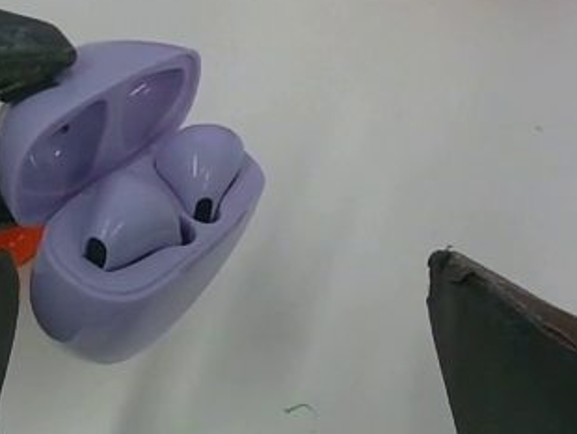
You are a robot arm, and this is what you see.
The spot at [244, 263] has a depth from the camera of 257 millimetres.
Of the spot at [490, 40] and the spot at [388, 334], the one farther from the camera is the spot at [490, 40].
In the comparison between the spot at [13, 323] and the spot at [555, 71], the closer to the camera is the spot at [13, 323].
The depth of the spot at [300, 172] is 276 millimetres.
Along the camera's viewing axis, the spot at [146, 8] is 287 millimetres out.
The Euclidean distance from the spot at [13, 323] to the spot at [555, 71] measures 262 millimetres.
